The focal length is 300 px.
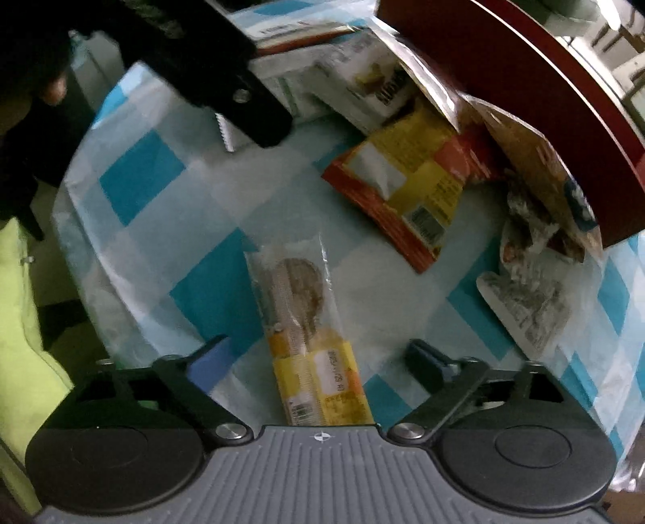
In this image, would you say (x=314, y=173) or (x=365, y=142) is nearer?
(x=365, y=142)

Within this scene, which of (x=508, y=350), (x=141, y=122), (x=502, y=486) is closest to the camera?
(x=502, y=486)

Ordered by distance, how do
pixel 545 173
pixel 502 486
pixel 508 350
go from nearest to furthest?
pixel 502 486, pixel 545 173, pixel 508 350

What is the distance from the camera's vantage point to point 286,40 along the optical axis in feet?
0.569

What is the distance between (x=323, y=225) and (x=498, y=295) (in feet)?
0.364

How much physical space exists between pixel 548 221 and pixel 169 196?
23.9 centimetres

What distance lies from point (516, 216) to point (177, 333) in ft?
0.702

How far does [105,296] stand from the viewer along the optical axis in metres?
0.151

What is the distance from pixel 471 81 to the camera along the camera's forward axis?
18.8 cm

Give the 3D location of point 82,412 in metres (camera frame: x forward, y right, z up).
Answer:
(0.049, -0.058, -0.033)

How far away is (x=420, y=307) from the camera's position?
16.0 centimetres

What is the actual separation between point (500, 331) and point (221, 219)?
181 millimetres

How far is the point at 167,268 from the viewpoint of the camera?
156 mm

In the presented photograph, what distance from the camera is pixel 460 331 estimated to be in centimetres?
15.8

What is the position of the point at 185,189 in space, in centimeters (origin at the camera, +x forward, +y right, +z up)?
(16.7, -8.5, 5.2)

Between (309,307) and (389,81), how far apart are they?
0.479ft

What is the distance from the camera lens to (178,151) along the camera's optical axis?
17.3 cm

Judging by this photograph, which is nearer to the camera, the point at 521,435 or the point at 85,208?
the point at 521,435

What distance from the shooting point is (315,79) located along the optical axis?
15.8 centimetres

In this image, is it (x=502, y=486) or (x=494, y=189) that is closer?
(x=502, y=486)

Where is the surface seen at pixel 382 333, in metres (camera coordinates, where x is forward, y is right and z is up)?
(0.155, 0.032, -0.032)

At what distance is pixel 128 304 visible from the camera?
15.0 cm

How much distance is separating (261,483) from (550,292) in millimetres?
190
